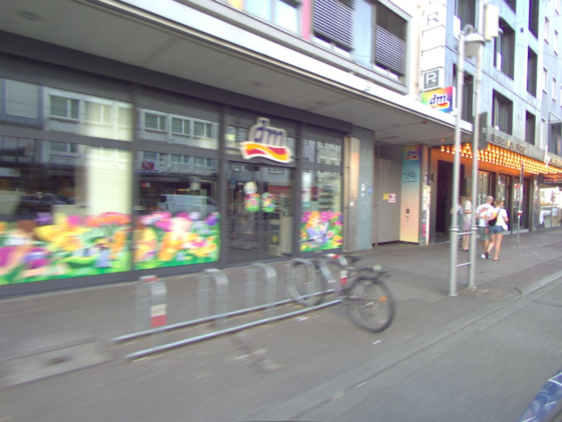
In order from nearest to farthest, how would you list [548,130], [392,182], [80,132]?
[80,132], [392,182], [548,130]

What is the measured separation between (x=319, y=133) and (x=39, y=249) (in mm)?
6215

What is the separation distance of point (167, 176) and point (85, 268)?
945 inches

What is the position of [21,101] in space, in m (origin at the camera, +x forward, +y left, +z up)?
(6.04, 4.51, 1.84)

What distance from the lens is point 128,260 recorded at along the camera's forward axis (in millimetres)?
5799

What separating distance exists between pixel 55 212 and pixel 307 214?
5205 millimetres

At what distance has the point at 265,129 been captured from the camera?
24.5 feet

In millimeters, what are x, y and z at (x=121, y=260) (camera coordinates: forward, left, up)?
(5705, 2603, -770)

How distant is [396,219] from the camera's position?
12586mm

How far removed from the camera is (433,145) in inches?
488

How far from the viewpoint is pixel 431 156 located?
12372 millimetres

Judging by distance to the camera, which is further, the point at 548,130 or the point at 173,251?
the point at 548,130

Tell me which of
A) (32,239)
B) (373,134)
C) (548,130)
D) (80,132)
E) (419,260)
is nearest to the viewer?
(32,239)

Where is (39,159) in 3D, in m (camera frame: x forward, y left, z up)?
(12.81, 8.91, 1.83)

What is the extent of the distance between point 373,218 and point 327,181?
2727mm

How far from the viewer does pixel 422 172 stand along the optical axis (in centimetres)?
1217

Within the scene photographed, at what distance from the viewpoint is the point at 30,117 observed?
23.7 ft

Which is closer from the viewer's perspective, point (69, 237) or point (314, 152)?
point (69, 237)

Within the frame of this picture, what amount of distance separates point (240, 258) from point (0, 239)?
172 inches

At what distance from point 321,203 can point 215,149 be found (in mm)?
4251

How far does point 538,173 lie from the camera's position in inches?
826

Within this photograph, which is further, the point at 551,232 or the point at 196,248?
the point at 551,232

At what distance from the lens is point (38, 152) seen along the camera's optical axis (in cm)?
1284
